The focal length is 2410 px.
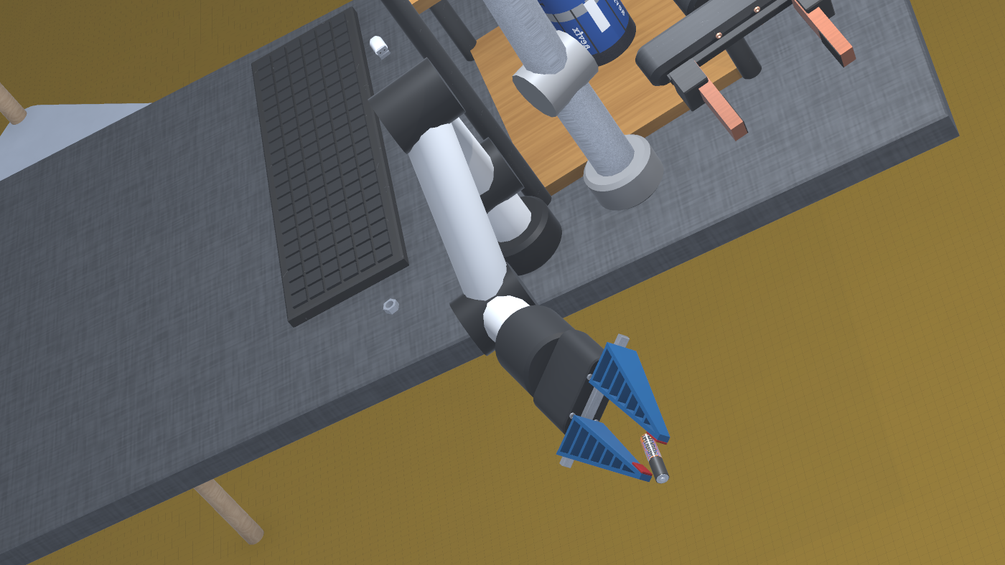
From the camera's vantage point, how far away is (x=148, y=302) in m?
2.464

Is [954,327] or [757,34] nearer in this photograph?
[757,34]

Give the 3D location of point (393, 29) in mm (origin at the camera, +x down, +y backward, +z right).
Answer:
(-270, -2564, -116)

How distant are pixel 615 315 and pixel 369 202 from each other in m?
1.002

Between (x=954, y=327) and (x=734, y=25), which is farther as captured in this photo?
(x=954, y=327)

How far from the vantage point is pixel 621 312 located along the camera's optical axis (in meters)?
3.308

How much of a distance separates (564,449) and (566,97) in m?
0.359

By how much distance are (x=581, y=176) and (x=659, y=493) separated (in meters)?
0.896

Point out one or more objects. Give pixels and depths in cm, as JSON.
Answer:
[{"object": "battery", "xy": [655, 459], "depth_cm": 178.8}, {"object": "keyboard", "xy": [326, 168], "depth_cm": 242.9}]

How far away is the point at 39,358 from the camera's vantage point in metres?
2.495

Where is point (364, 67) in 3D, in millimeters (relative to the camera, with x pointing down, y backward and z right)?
(-224, -2521, -144)

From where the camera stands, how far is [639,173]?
2160 mm

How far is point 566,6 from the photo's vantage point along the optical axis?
2.269 metres

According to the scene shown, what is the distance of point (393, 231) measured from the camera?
2313 millimetres

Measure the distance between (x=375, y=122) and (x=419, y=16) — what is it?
36.1 cm

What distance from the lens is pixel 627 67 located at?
229.8cm

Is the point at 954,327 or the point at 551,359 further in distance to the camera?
the point at 954,327

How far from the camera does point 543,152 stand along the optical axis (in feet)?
7.476
